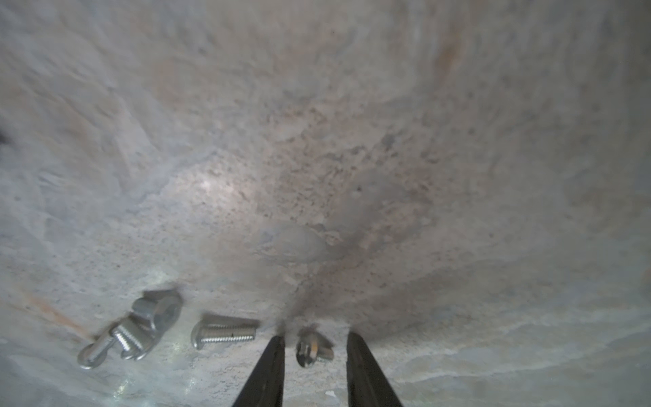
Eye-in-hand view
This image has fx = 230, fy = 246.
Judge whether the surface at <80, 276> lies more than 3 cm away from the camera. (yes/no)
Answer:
Yes
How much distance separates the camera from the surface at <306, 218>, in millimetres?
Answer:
It's about 67 mm away.
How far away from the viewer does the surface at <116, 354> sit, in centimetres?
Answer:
Approximately 11.1 cm.
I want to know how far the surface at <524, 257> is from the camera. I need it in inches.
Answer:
2.8 in.
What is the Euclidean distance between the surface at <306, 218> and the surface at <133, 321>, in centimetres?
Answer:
Just about 8.7 cm.
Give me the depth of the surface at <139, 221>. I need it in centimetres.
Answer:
I'd say 7.0 cm.
